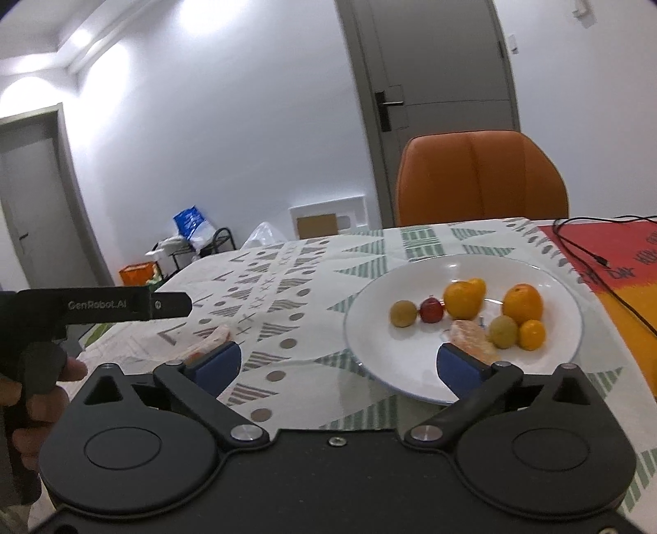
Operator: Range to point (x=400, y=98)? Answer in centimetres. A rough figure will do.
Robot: Approximately 143 cm.
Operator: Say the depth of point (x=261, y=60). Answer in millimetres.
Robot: Approximately 1435 mm.
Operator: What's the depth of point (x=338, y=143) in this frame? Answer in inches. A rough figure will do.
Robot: Approximately 63 in.
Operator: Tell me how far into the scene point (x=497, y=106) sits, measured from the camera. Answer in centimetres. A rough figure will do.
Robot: Approximately 133 cm.
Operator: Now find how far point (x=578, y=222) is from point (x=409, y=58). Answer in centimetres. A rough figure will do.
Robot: Approximately 137 cm.
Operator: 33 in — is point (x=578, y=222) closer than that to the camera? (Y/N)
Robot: Y.
